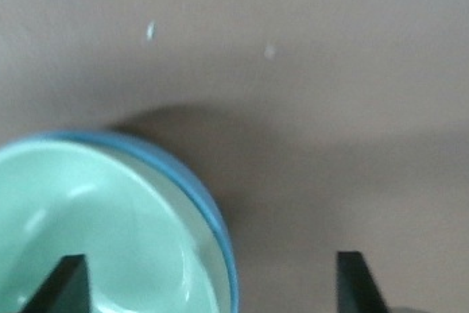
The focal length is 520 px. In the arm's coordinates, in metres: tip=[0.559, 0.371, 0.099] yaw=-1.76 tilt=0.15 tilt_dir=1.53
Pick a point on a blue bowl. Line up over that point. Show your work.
Blue bowl: pixel (213, 215)
Going straight down, the gripper lands at: (252, 174)
Offset right in the picture ≈ -0.008 m
Offset up in the picture ≈ 0.001 m
Picture right, in the arm's axes = (cos(yaw), sin(yaw)) = (cos(-1.76), sin(-1.76)) = (-0.188, -0.982)
Picture up, in the arm's axes = (-sin(yaw), cos(yaw)) = (0.982, -0.188)
Move = offset right × picture right + offset up × picture up = -0.008 × (-0.188, -0.982) + 0.001 × (0.982, -0.188) = (0.002, 0.008) m
Goal = tip + move = (0.559, 0.371) + (0.002, 0.008) = (0.561, 0.379) m
Distance to move = √(0.002² + 0.008²) = 0.008 m
Lined up before the move (within 0.02 m)? 0.008 < 0.02, so yes
